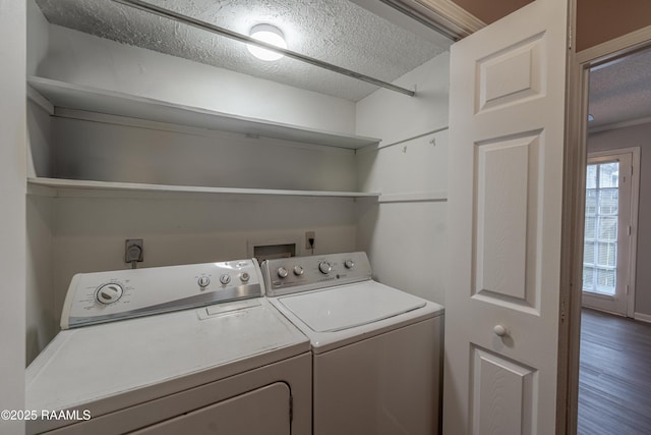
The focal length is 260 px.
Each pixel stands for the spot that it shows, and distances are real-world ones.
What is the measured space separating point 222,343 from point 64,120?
1.38m

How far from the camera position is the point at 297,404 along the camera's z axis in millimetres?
937

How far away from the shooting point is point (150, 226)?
147 centimetres

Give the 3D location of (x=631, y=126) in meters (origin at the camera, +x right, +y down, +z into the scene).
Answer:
(3.93, -1.16, 3.29)

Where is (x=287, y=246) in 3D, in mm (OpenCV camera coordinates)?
(-286, 213, 1919)

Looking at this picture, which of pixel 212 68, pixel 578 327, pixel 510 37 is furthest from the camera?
pixel 212 68

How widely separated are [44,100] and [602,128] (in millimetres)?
5666

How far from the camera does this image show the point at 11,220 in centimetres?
52

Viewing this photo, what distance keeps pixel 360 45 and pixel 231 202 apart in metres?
1.23

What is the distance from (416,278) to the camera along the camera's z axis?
1.66m

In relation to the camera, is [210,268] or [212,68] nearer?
[210,268]

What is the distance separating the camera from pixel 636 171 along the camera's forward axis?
3.22 metres

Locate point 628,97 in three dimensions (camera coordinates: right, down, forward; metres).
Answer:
(3.07, -1.22, 2.60)

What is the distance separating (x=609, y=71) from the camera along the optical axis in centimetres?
211

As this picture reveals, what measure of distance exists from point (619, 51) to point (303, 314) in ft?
5.93

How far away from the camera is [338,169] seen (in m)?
2.15

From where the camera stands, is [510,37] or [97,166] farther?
[97,166]

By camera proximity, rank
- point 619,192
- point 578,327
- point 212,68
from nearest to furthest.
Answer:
point 578,327 → point 212,68 → point 619,192

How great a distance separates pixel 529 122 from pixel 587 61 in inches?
25.5

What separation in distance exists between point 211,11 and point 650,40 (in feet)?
6.12

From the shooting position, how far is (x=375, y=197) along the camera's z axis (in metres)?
1.98

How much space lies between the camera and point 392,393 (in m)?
1.15

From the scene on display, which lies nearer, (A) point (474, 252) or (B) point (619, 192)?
(A) point (474, 252)
